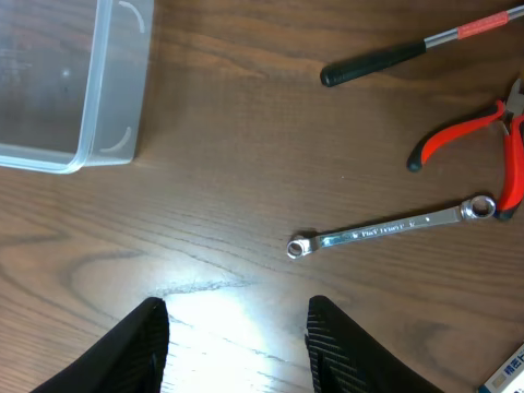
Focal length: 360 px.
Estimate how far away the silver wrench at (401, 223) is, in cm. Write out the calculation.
Physical size ≈ 16.5 cm
Edges: (288, 248), (495, 204)
Size in the image = √((495 - 288)² + (248 - 204)²) = 212 px
Depth = focal length × physical size / size in the image = 360 × 16.5 / 212 = 28.0 cm
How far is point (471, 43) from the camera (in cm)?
27.6
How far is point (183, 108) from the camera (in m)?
0.327
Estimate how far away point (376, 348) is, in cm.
6.4
